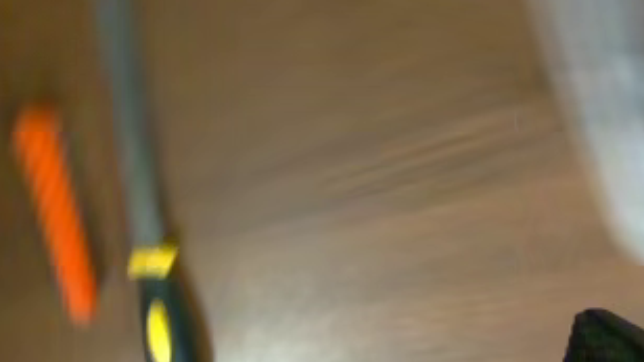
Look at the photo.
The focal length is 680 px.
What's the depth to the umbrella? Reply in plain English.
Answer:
I'd need a view that shows the umbrella, and this one doesn't.
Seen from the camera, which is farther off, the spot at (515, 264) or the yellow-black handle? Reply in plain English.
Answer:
The yellow-black handle lies farther out.
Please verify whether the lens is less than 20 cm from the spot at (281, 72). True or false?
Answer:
False.
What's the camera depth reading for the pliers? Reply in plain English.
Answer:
This photo doesn't show any pliers.
